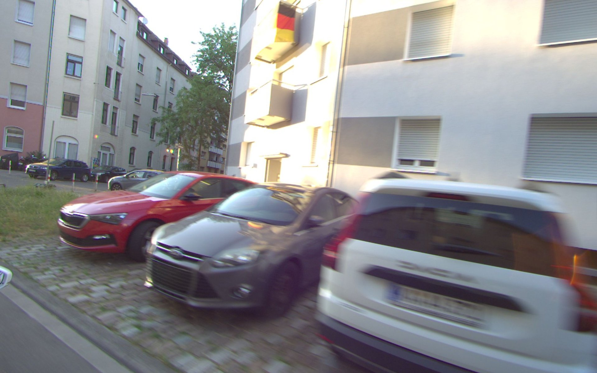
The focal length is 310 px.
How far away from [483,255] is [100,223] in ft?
15.7

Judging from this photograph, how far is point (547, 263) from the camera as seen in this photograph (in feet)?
5.49

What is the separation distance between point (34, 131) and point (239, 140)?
2190cm

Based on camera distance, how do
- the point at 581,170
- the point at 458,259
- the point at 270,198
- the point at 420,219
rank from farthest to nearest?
1. the point at 581,170
2. the point at 270,198
3. the point at 458,259
4. the point at 420,219

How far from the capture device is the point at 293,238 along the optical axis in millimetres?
3654

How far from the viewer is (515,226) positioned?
5.99ft

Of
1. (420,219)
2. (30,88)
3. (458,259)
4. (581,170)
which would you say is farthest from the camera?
(30,88)

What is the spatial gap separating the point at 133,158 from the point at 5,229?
33781mm

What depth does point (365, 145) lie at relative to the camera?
27.8ft

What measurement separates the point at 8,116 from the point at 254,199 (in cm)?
3276

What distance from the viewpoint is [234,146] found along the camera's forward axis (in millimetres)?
18206

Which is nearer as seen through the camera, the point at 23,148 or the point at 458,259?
the point at 458,259

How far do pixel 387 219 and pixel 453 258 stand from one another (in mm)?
1665

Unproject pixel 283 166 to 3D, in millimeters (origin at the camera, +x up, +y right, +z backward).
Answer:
(1057, -637, -11993)

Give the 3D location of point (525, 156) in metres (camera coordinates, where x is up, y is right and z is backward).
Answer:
(0.81, 4.98, -6.75)

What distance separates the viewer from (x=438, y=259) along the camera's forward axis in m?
3.30

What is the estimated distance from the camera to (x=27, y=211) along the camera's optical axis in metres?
7.47

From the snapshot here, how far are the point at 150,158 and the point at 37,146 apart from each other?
43.8ft

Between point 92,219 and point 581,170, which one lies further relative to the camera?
point 581,170

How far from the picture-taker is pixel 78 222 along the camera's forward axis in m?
4.52

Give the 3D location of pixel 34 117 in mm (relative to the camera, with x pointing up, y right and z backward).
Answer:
(6497, -23157, -26751)

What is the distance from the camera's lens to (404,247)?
3.49m

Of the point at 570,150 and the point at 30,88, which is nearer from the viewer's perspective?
the point at 570,150
